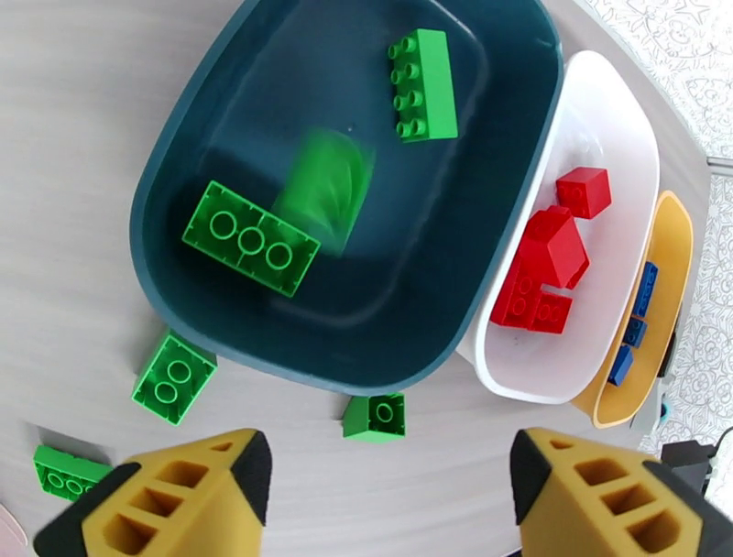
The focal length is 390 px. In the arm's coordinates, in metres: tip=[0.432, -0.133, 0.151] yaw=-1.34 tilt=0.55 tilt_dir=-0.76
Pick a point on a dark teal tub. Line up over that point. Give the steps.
Dark teal tub: at (513, 136)
Going straight down, the gripper lands at: (290, 346)
Error right in the picture ≈ 0.130 m
Error up in the picture ≈ 0.103 m
Picture right, in the arm's axes = (cos(yaw), sin(yaw)) = (cos(-1.34), sin(-1.34)) = (0.229, -0.973)
Picture up, in the arm's axes = (-sin(yaw), cos(yaw)) = (0.973, 0.229)
Move = error right · picture right + error up · picture up = 0.130 · (0.229, -0.973) + 0.103 · (0.973, 0.229) = (0.130, -0.103) m
Goal = tip + move = (0.432, -0.133) + (0.130, -0.103) = (0.562, -0.236) m
Length of the move = √(0.130² + (-0.103)²) = 0.166 m
Lined up before the move (within 0.02 m)? 0.166 ≥ 0.02, so no
